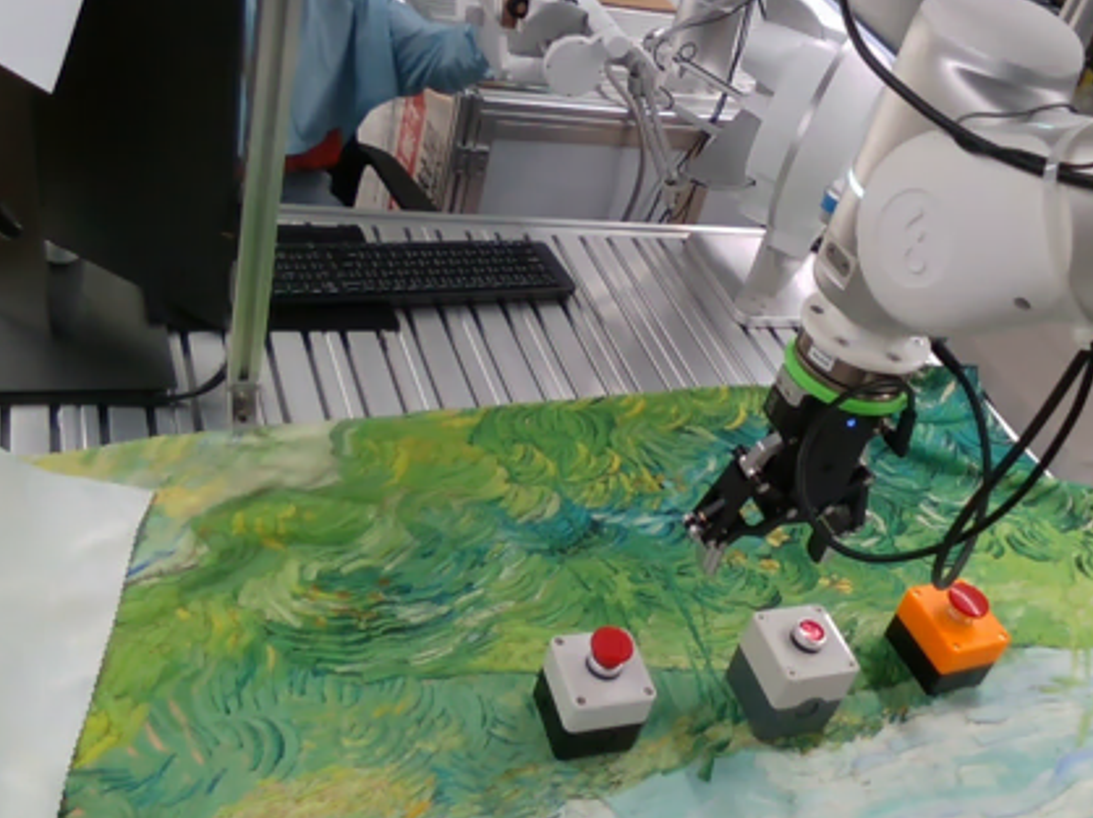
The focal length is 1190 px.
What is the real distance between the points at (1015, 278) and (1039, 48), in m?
0.175
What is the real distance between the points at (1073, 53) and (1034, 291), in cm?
18.9
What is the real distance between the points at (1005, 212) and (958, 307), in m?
0.051
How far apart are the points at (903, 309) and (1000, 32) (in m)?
0.174
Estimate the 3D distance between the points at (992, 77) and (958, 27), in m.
0.040
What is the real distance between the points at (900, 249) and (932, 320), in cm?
3.7
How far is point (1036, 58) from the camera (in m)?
0.623
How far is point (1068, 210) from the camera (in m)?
0.493
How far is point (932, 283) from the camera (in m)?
0.550
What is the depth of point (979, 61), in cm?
63.3
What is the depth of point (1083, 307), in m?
0.510
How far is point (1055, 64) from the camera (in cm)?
62.5
